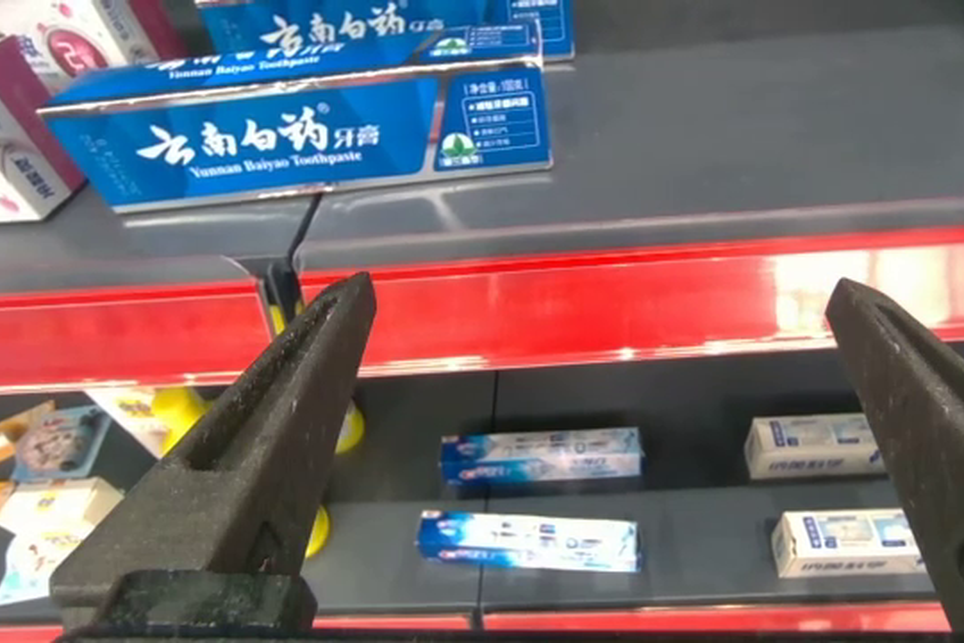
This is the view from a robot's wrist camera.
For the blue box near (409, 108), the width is 0.050 meters.
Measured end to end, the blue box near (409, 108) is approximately 0.181 meters.
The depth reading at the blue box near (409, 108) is 0.214 meters.
